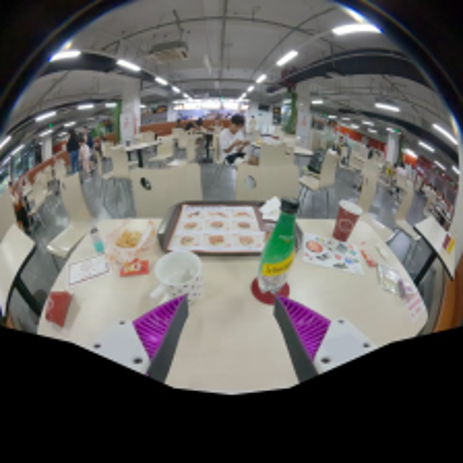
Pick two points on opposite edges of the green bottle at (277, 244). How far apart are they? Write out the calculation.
Physical size ≈ 4.5 cm
Edges: (266, 241), (294, 250)
Size in the image = √((294 - 266)² + (250 - 241)²) = 29 px
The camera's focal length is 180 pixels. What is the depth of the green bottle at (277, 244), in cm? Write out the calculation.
Depth = focal length · physical size / size in the image = 180 · 4.5 / 29 = 27.9 cm
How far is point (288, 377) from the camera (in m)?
0.217
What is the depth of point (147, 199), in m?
0.789
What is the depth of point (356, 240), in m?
0.545
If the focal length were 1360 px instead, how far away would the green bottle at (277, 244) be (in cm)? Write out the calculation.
Depth = focal length · physical size / size in the image = 1360 · 4.5 / 29 = 211.0 cm
